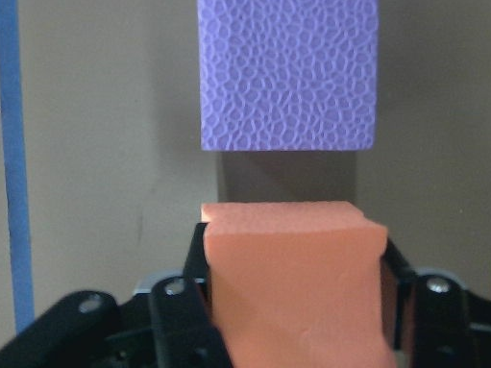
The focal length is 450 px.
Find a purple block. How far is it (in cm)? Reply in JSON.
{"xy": [287, 60], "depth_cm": 14.9}
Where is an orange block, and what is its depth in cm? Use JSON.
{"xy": [293, 282], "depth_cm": 14.5}
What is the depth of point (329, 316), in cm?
14.6
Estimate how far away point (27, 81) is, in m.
0.210
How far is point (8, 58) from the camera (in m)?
0.208
